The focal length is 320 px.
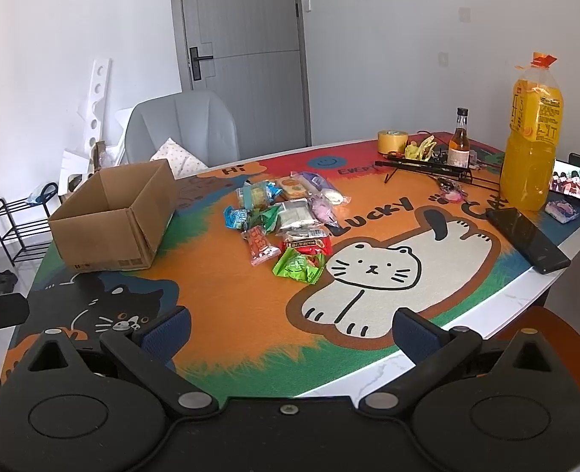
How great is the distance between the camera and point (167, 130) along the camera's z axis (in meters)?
1.222

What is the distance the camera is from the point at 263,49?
6.285 ft

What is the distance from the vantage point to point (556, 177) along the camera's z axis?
1.599ft

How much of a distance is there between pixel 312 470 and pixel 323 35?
2097 millimetres

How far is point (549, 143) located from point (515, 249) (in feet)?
0.714

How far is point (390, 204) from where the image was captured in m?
0.535

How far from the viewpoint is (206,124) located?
1.251 metres

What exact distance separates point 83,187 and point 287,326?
0.435 meters

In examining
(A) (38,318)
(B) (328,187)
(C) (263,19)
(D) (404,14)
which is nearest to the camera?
(A) (38,318)

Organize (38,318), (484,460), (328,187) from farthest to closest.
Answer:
(328,187)
(38,318)
(484,460)

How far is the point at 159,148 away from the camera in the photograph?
1.216 m

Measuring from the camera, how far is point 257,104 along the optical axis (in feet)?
6.895

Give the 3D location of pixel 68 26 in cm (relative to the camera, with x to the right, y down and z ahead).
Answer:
(-144.8, -136.4, 135.3)

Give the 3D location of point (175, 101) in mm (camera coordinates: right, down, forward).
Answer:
(-496, -583, 1230)

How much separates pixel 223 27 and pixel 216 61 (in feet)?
0.824

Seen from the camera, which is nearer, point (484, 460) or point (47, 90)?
point (484, 460)

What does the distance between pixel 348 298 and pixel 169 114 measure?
1.195 metres

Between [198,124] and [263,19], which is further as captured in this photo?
[263,19]

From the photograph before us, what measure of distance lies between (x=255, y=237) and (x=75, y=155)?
1757mm

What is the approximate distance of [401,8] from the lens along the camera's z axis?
1005 mm

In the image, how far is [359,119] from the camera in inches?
63.78

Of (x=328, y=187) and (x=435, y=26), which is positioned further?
(x=435, y=26)

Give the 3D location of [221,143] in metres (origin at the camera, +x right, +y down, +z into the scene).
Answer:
(-0.284, -0.381, 1.255)
